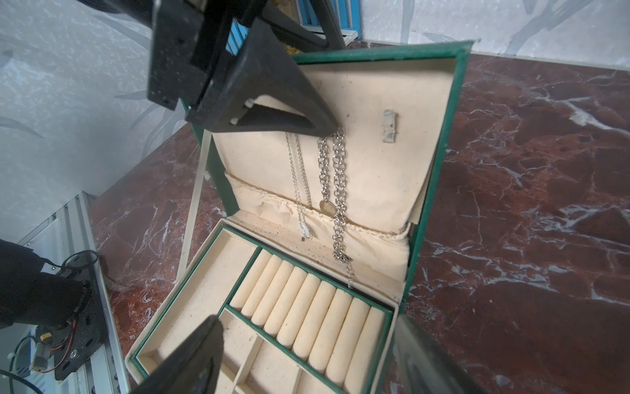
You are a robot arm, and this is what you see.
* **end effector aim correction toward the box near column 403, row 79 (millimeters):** right 51, then up 88
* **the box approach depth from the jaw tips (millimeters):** 73
